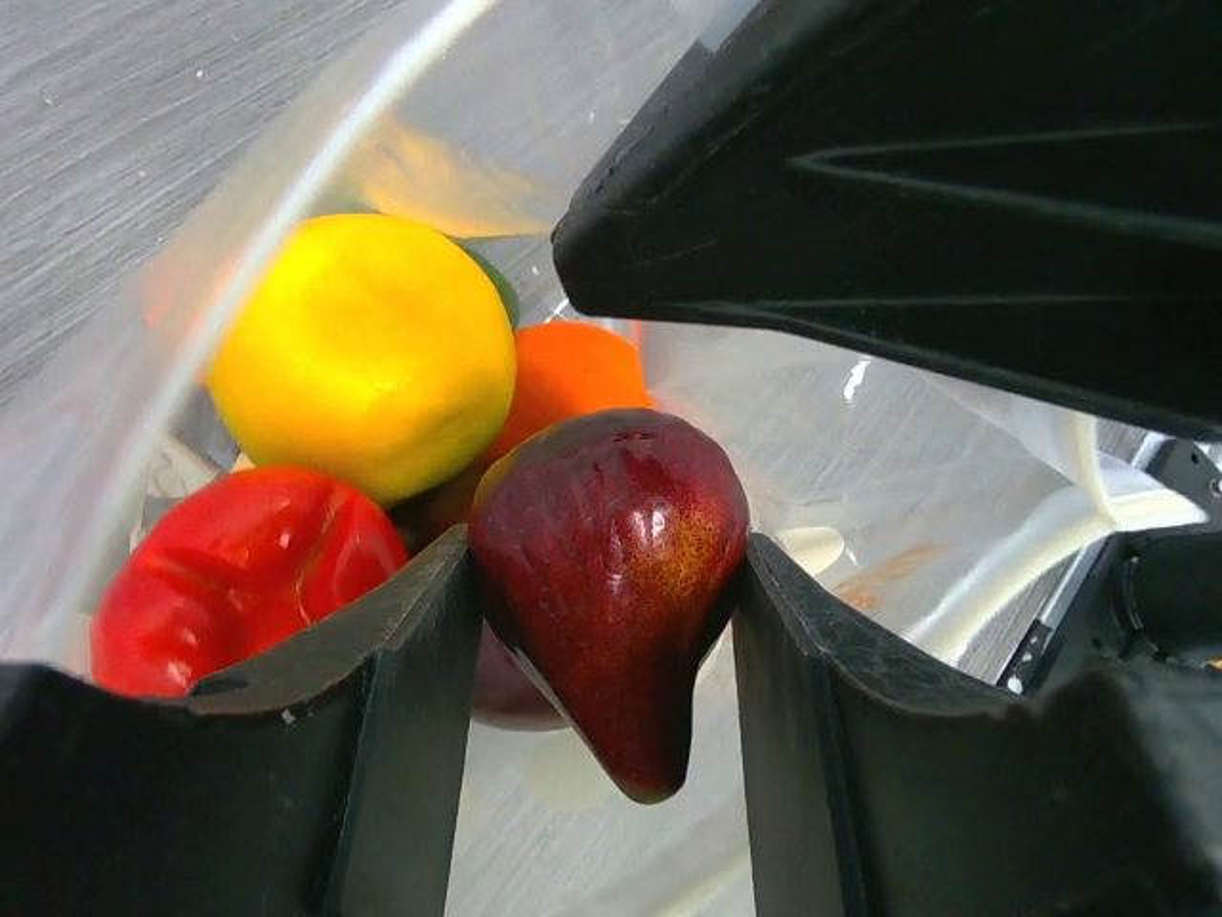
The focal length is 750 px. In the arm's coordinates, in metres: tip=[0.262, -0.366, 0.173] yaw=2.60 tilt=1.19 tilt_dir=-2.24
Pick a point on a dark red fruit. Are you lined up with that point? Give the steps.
Dark red fruit: at (611, 556)
Spot straight below the gripper: (600, 546)
Gap right in the image ≈ -0.009 m
Gap up in the image ≈ -0.008 m
Image right, in the arm's axes = (cos(yaw), sin(yaw)) = (cos(2.60), sin(2.60)) = (-0.857, 0.516)
Image up, in the arm's axes = (-sin(yaw), cos(yaw)) = (-0.516, -0.857)
Move = gap right × image right + gap up × image up = -0.009 × (-0.857, 0.516) + (-0.008) × (-0.516, -0.857) = (0.012, 0.002) m
New position = tip + move = (0.262, -0.366) + (0.012, 0.002) = (0.274, -0.364) m
Length of the move = √(0.012² + 0.002²) = 0.012 m
Lined up (within 0.02 m)? 0.012 < 0.02, so yes
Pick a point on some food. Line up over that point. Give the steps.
Food: at (363, 356)
Spot straight below the gripper: (600, 546)
Gap right in the image ≈ -0.050 m
Gap up in the image ≈ 0.046 m
Image right, in the arm's axes = (cos(yaw), sin(yaw)) = (cos(2.60), sin(2.60)) = (-0.857, 0.516)
Image up, in the arm's axes = (-sin(yaw), cos(yaw)) = (-0.516, -0.857)
Move = gap right × image right + gap up × image up = -0.050 × (-0.857, 0.516) + 0.046 × (-0.516, -0.857) = (0.019, -0.065) m
New position = tip + move = (0.262, -0.366) + (0.019, -0.065) = (0.281, -0.431) m
Length of the move = √(0.019² + (-0.065)²) = 0.068 m
Already lined up (within 0.02 m)? 0.068 ≥ 0.02, so no
